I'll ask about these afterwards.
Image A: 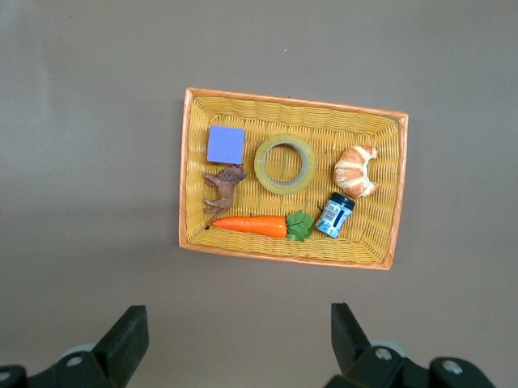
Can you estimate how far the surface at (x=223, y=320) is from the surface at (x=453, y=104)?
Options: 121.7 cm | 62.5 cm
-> 62.5 cm
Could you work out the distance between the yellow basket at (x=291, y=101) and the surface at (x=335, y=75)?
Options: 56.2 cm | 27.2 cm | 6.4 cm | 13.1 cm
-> 13.1 cm
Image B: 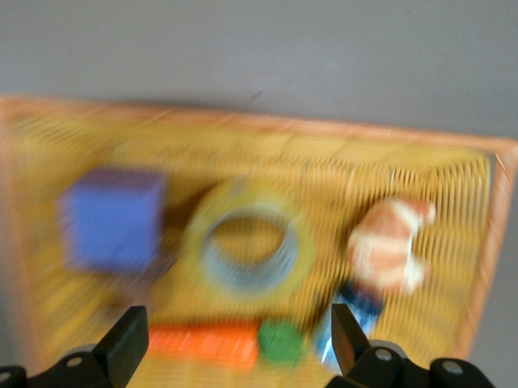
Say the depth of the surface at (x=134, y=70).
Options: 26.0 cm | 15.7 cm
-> 26.0 cm
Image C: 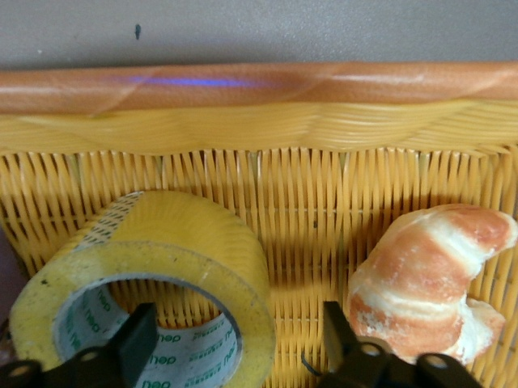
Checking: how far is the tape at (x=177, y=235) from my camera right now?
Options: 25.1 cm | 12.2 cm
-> 12.2 cm
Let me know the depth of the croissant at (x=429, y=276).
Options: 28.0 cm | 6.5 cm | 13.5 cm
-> 13.5 cm
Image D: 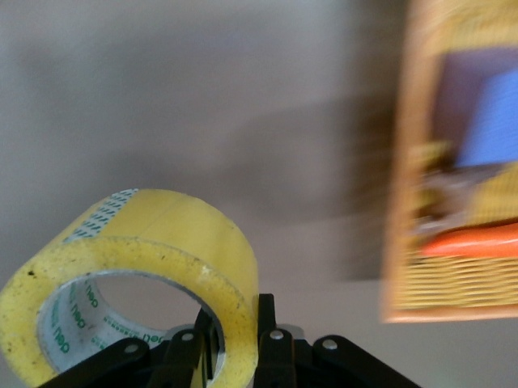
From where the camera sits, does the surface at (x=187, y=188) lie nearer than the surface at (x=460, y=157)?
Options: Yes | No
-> No
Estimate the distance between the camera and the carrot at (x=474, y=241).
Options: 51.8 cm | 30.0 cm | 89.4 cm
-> 30.0 cm
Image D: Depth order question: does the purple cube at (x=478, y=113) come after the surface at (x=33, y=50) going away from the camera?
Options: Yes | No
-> No
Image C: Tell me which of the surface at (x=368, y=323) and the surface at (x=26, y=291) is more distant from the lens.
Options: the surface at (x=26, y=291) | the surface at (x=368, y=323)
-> the surface at (x=368, y=323)
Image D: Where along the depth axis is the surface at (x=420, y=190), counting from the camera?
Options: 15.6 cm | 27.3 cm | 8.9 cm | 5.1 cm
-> 27.3 cm
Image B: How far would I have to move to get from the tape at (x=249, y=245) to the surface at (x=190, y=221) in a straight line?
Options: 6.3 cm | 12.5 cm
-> 6.3 cm
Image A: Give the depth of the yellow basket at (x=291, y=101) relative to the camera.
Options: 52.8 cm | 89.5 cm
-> 52.8 cm
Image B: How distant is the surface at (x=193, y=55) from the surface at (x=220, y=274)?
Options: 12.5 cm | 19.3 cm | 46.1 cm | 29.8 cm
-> 19.3 cm
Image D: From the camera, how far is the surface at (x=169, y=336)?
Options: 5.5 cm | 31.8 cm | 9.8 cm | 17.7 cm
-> 17.7 cm
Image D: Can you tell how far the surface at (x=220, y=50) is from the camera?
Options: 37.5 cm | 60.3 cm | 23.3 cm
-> 23.3 cm
